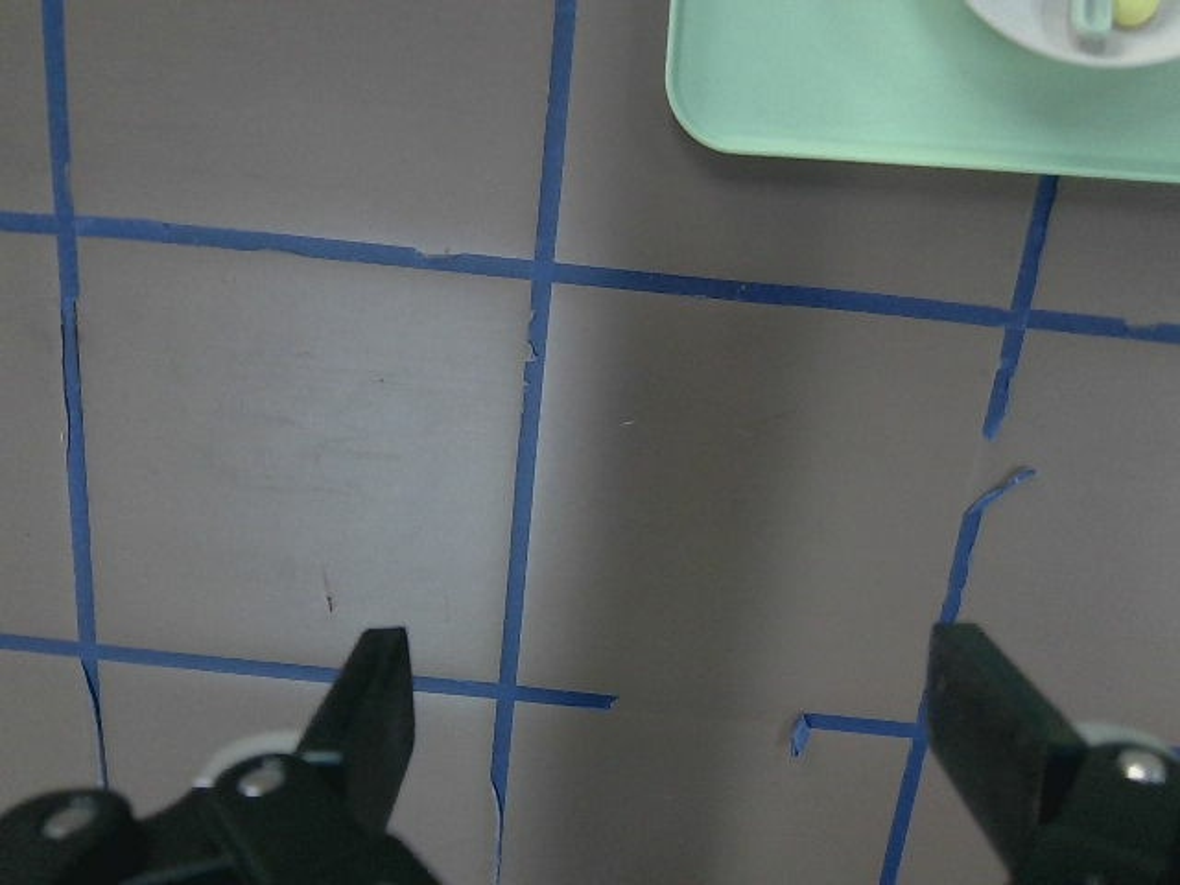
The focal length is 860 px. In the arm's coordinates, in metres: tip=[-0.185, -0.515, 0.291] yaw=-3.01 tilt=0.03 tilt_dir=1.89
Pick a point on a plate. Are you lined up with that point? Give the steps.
Plate: at (1140, 45)
Where the gripper would land: (637, 382)
Gap right in the picture ~ 0.230 m
Gap up in the picture ~ 0.155 m
Picture right, in the arm's axes = (cos(yaw), sin(yaw)) = (cos(-3.01), sin(-3.01)) = (-0.991, -0.131)
Picture up, in the arm's axes = (-sin(yaw), cos(yaw)) = (0.131, -0.991)
Move = gap right * picture right + gap up * picture up = 0.230 * (-0.991, -0.131) + 0.155 * (0.131, -0.991) = (-0.208, -0.184) m
Target = tip + move = (-0.185, -0.515) + (-0.208, -0.184) = (-0.393, -0.699) m
Distance to move = sqrt((-0.208)**2 + (-0.184)**2) = 0.278 m
Lined up (within 0.02 m)? 0.278 >= 0.02, so no
